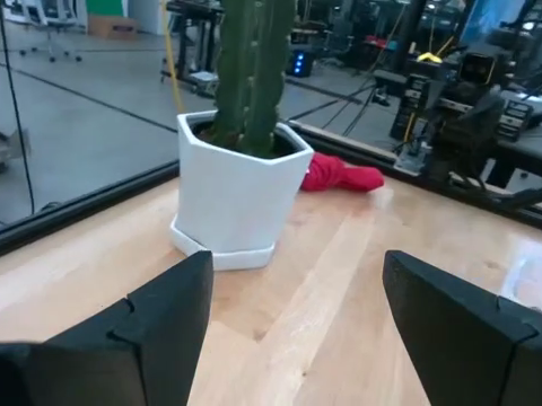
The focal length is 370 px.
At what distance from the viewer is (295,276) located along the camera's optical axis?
41.2cm

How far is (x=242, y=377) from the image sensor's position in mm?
287

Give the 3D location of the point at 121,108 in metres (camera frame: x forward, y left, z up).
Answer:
(3.341, 1.375, 0.865)

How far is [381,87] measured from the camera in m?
1.244

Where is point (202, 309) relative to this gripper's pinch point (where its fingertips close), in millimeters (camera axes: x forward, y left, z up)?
(-16, 27, -7)

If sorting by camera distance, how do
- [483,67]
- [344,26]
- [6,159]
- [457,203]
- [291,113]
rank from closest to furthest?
[483,67]
[457,203]
[6,159]
[291,113]
[344,26]

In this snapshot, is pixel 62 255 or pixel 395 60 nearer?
pixel 62 255

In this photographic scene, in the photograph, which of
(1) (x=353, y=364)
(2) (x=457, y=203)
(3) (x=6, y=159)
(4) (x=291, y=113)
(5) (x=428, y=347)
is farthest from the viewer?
(4) (x=291, y=113)

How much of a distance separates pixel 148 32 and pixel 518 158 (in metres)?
6.227

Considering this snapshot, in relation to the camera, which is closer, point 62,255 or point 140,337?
point 140,337

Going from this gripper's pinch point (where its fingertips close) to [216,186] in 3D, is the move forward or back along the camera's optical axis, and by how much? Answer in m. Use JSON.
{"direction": "forward", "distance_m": 0.237}

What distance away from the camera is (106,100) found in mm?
3457

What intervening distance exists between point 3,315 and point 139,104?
3.577m

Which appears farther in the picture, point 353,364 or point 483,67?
point 483,67

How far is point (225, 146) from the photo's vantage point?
1.201ft

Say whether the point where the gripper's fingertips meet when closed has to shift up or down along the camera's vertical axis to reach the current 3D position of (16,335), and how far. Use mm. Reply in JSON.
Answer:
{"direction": "down", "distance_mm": 83}

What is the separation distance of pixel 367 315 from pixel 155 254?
9.27 inches

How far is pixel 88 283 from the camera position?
1.116 feet

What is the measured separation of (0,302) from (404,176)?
691 mm

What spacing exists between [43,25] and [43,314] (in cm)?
601.2

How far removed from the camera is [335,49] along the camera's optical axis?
527.6 cm

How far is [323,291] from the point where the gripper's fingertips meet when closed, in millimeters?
304

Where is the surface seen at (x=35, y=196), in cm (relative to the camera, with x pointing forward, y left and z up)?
(190.8, 124.6, 3.3)

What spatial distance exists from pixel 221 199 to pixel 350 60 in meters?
5.545

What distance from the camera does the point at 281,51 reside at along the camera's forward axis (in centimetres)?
32.0

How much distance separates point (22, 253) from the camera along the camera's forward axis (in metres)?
0.359

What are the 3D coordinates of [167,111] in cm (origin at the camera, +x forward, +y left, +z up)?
(349.9, 99.2, 88.1)
